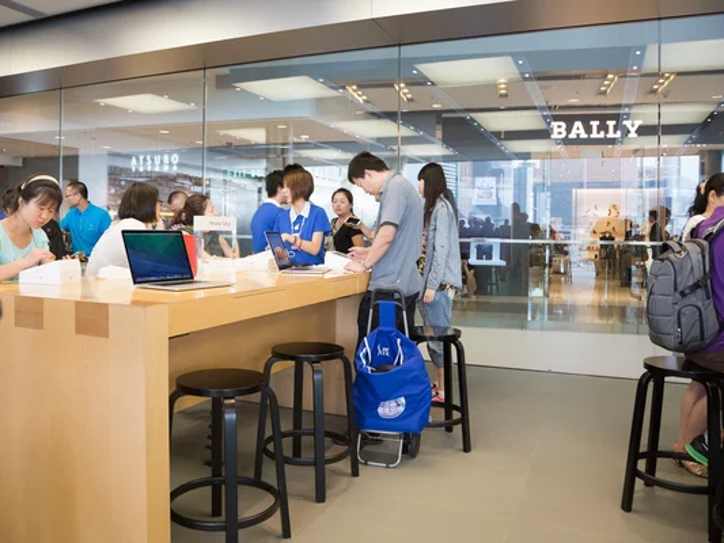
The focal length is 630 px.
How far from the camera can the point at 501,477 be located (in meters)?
2.95

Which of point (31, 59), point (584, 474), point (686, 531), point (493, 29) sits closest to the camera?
point (686, 531)

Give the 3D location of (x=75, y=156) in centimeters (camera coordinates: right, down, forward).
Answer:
(-340, -136, 753)

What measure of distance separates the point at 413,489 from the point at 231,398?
1.11 metres

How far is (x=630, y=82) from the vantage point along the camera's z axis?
16.5ft

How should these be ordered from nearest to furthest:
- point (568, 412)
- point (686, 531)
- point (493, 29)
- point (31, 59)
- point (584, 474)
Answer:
point (686, 531), point (584, 474), point (568, 412), point (493, 29), point (31, 59)

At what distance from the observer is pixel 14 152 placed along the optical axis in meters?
8.10

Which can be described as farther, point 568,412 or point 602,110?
point 602,110

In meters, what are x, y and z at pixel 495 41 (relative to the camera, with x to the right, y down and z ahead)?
(1.13, -1.95, 5.29)

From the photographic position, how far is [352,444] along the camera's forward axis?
2899 millimetres

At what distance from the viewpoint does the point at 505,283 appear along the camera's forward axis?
5611mm

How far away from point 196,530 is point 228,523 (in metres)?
0.32

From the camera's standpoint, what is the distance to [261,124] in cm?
646

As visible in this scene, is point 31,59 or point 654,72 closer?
point 654,72

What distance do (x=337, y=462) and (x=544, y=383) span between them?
2407mm

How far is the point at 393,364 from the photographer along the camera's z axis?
3.12m

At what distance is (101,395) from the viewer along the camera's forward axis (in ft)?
6.37

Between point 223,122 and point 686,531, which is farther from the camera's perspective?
point 223,122

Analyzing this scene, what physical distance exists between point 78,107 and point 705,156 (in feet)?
21.5

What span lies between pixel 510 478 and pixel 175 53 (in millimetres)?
4564

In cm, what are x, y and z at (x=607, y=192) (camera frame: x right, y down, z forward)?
(209, -68, 527)

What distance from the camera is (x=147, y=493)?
1.87 m

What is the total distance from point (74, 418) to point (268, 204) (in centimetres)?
259
